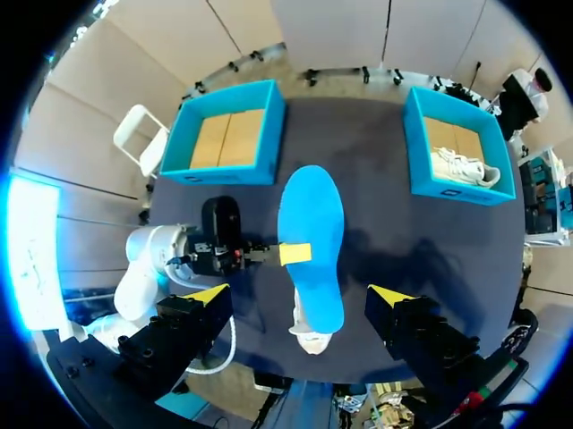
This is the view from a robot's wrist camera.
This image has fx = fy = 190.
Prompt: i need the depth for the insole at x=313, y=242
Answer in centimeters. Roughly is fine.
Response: 24

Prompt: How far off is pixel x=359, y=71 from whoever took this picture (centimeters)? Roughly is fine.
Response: 135

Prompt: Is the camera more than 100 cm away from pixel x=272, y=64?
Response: Yep.

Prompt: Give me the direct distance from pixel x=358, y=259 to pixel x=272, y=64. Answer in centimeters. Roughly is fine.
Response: 215

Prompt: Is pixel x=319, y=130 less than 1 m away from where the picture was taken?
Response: Yep.

